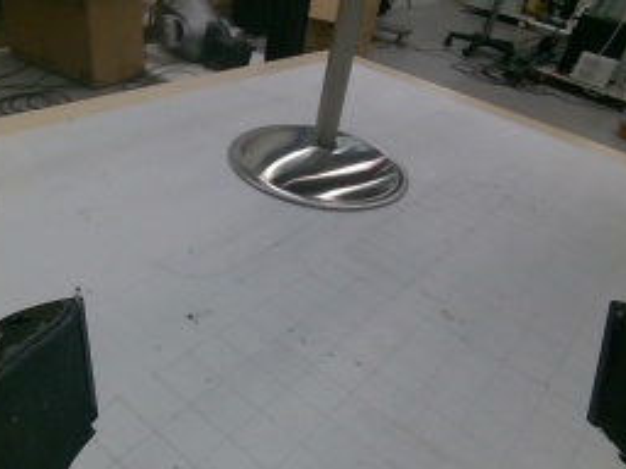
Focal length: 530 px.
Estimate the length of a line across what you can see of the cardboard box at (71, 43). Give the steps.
True size ≈ 57.6 cm
Edge pixels: (11, 43), (143, 43)
Size in the image = 143 - 11 = 132 px
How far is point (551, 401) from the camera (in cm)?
27.1
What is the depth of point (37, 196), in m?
0.35
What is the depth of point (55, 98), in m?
2.03
